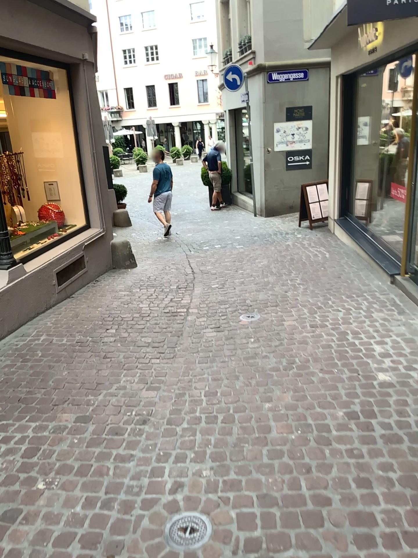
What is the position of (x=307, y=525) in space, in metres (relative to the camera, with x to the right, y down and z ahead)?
(0.42, 1.06, 1.95)

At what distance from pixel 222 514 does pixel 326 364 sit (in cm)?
163

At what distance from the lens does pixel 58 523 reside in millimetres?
2062

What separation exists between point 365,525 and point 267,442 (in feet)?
2.27

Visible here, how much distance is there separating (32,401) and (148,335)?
4.31 feet

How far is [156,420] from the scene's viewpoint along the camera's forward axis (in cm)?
283

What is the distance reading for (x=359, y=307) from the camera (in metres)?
4.49

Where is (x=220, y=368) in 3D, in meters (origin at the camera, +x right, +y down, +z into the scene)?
(0.09, 0.72, 3.50)

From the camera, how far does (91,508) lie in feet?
7.03

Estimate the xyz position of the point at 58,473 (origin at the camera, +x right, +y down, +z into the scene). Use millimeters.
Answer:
(-768, 1028, 2381)

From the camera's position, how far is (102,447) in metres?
2.59

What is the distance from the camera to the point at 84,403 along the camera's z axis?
10.0 ft

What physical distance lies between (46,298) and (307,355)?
2795mm

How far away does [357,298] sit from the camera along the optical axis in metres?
4.72

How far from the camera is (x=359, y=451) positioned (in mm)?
2396

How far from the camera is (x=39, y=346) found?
159 inches

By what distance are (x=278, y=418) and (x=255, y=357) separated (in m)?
0.91

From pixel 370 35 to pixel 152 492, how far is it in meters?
3.09
